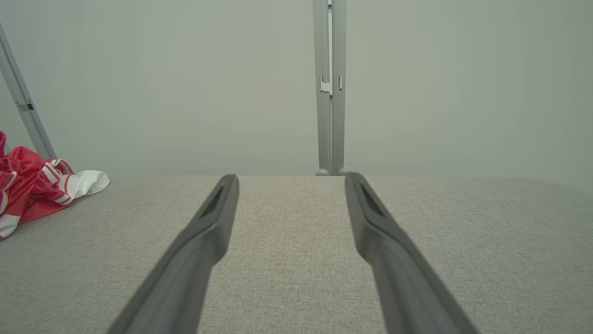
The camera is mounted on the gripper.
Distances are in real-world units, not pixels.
Query: Distance from the point at 291,105 to the point at 583,139? Roughly is fine. Tell me briefly.
Result: About 741 mm, straight-line.
Query: Distance from the point at 92,10 to the point at 414,177? Roughly is fine. Tell me briefly.
Result: About 918 mm, straight-line.
Query: Distance from the point at 407,284 to the point at 454,56? Roughly is fine. Tell me briefly.
Result: About 732 mm, straight-line.
Query: please estimate depth for the point at 583,139
Roughly is fine. Tell me briefly.
Result: Maybe 676 mm.
Query: Given the point at 291,105 and the point at 48,163, return the one closer to the camera. Tell me briefly.
Result: the point at 48,163
Query: Looking at this photo, what's the depth of the point at 92,10? Roughly is fine. Tell me briefly.
Result: Approximately 687 mm.
